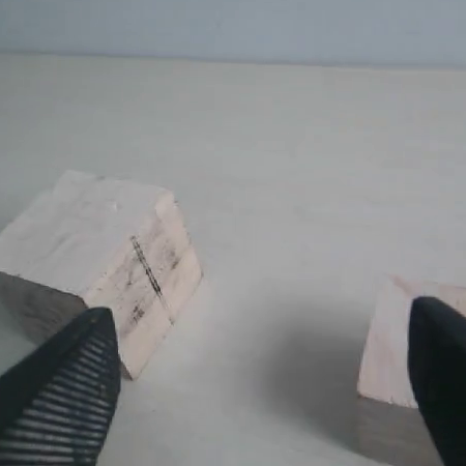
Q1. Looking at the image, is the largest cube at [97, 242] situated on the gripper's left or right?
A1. left

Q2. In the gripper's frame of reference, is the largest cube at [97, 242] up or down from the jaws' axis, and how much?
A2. down: 0.040 metres

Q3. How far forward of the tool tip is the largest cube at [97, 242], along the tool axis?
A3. 0.139 metres

